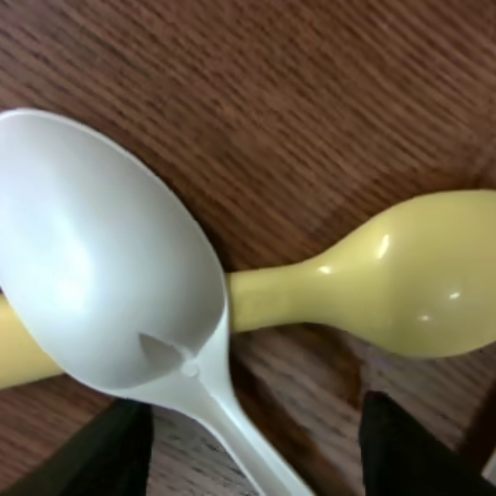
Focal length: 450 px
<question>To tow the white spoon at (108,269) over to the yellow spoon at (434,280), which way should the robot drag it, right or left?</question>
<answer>right</answer>
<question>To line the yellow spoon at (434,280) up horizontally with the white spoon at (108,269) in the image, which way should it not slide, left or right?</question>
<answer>right</answer>
